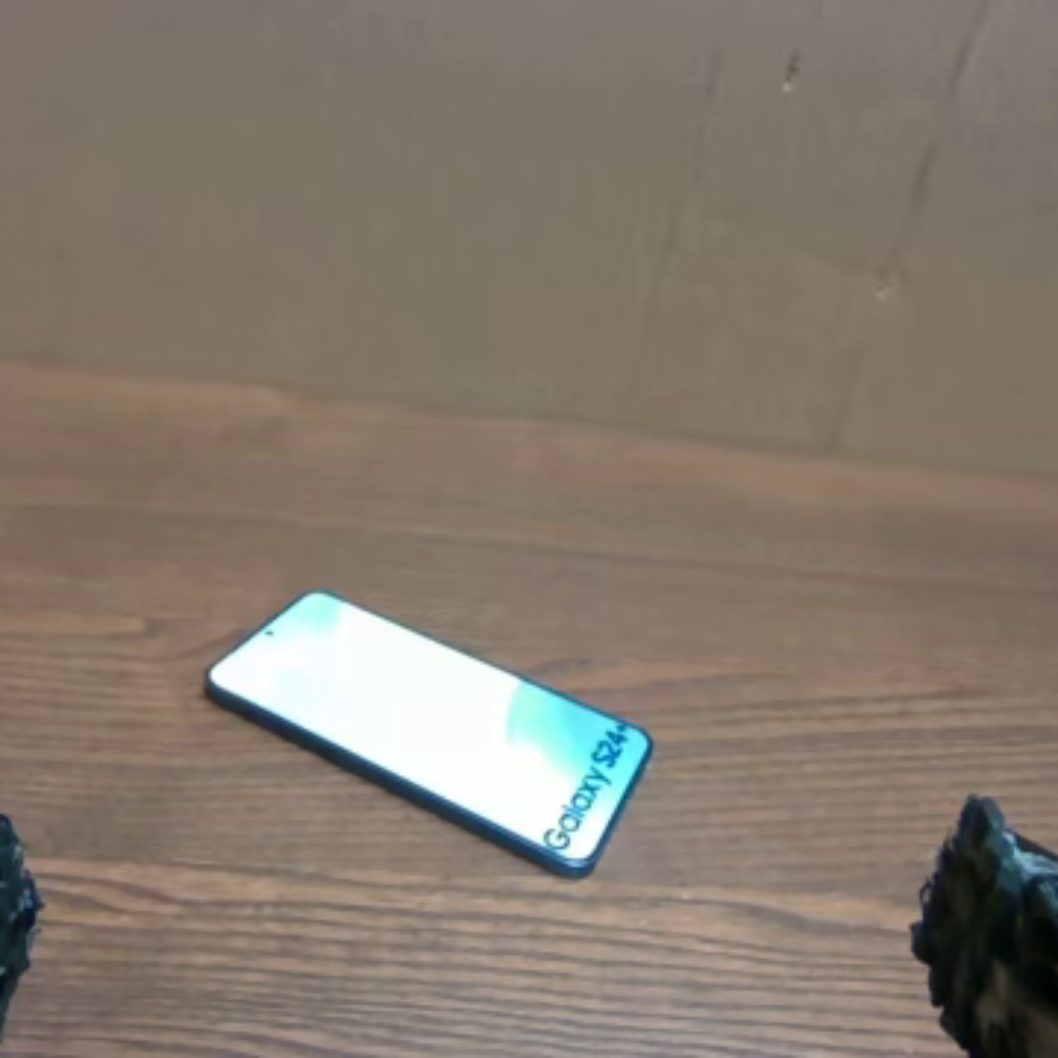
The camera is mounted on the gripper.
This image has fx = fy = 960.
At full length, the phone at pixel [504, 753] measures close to 15.7cm.
